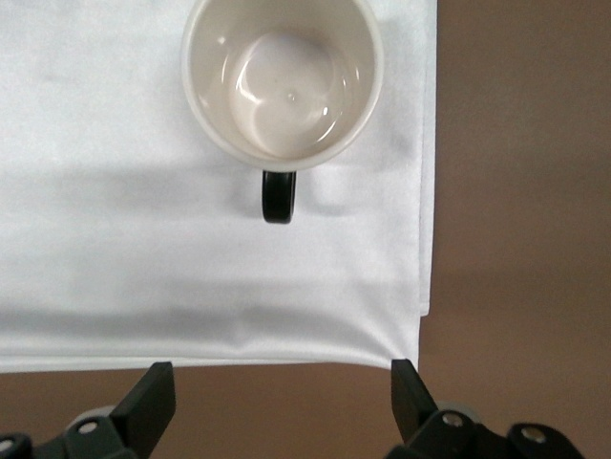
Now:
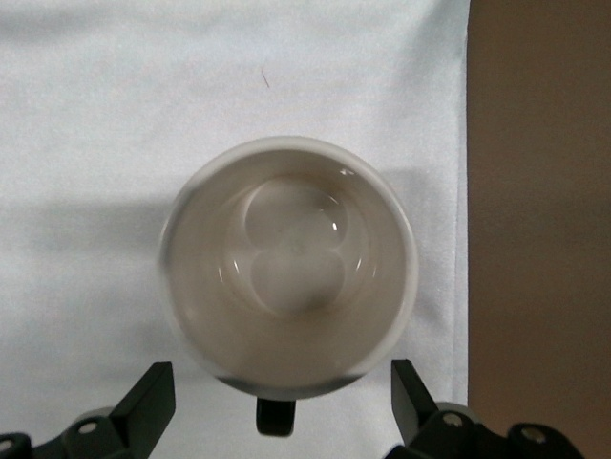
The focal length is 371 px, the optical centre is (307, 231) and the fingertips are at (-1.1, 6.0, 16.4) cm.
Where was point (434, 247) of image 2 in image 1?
[407, 87]
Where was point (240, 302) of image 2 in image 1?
[244, 140]
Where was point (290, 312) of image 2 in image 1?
[286, 151]
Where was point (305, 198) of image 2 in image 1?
[297, 51]
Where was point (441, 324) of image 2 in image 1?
[410, 155]
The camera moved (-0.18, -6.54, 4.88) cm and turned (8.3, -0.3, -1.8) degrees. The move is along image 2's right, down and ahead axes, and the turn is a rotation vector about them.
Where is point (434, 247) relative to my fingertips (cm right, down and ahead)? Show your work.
In image 1: (407, 87)
Lens distortion: small
Without the rotation = (407, 87) rotated by (-8.3, 0.3, 1.8) degrees = (408, 149)
Disparity in y = 149 - 247 = -98 px
Pixels from centre = 149 - 231 = -82 px
Depth = (focal length * move down - pixels from centre * move ahead) / disparity = (371 * (-6.54) - (-82) * 4.88) / (-98) = (-2426.34 - (-400.16)) / (-98) = -2026.18 / (-98) = 20.7 cm
Right of the camera = (x - centre x) * depth / focal length = (434 - 307) * 20.7 / 371 = 7.1 cm
Down from the camera = (y - centre y) * depth / focal length = (247 - 231) * 20.7 / 371 = 0.9 cm
From the fingertips = (right, down, depth) - fingertips = (7.1, 0.9, 20.7) - (-1.1, 6.0, 16.4) = (8.2, -5.1, 4.3) cm
If I closed now, would that point be between the fingertips? no
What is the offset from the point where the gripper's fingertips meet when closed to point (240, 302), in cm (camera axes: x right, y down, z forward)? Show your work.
In image 1: (244, 140)
Lens distortion: small
Without the rotation = (244, 140) rotated by (-8.3, 0.3, 1.8) degrees = (250, 194)
Disparity in y = 194 - 302 = -108 px
Pixels from centre = 194 - 231 = -37 px
Depth = (focal length * move down - pixels from centre * move ahead) / disparity = (371 * (-6.54) - (-37) * 4.88) / (-108) = (-2426.34 - (-180.56)) / (-108) = -2245.78 / (-108) = 20.8 cm
Right of the camera = (x - centre x) * depth / focal length = (240 - 307) * 20.8 / 371 = -3.8 cm
Down from the camera = (y - centre y) * depth / focal length = (302 - 231) * 20.8 / 371 = 4.0 cm
From the fingertips = (right, down, depth) - fingertips = (-3.8, 4.0, 20.8) - (-1.1, 6.0, 16.4) = (-2.7, -2.0, 4.4) cm
If I closed now, would that point be between the fingertips? no
